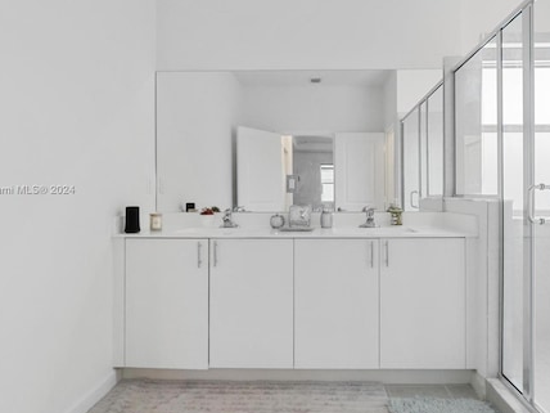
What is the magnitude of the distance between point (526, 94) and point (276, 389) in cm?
192

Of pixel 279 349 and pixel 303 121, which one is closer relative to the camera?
pixel 279 349

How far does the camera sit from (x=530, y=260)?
6.51ft

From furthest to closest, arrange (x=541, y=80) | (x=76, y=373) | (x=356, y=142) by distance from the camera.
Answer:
(x=356, y=142) > (x=76, y=373) > (x=541, y=80)

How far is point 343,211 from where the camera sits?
312 centimetres

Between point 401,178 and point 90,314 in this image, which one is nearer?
point 90,314

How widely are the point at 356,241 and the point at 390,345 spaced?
59cm

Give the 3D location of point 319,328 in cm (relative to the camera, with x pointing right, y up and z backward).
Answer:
(24, -66, -258)

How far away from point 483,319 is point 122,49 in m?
2.46

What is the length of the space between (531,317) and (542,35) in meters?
1.23

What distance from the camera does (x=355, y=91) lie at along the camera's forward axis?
122 inches

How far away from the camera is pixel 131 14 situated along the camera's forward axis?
9.35 feet

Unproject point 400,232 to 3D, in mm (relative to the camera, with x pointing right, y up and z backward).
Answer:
(736, -151, -2731)

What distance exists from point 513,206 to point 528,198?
0.85ft

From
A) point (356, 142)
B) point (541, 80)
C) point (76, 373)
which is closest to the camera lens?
point (541, 80)

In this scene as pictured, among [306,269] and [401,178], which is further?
[401,178]

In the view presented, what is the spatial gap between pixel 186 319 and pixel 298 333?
0.61m

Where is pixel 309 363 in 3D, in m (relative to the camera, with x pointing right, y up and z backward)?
(0.19, -0.85, -2.59)

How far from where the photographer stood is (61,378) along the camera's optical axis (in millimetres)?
2186

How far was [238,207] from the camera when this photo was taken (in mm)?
3193

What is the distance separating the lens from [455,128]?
9.69 feet

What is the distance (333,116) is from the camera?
10.1ft

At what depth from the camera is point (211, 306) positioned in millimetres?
2650
